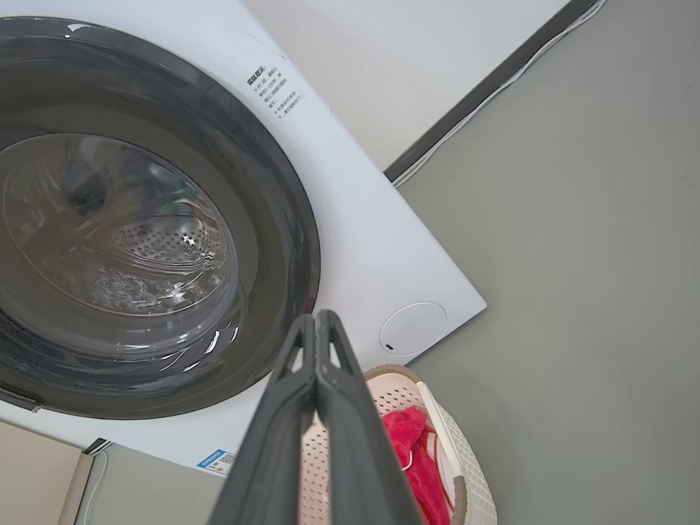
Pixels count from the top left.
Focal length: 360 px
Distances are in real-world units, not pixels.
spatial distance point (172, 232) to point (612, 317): 0.552 m.
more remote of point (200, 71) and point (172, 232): Point (172, 232).
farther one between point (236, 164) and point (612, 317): Point (612, 317).
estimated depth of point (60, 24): 0.253 m.
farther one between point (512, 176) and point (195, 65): Point (512, 176).
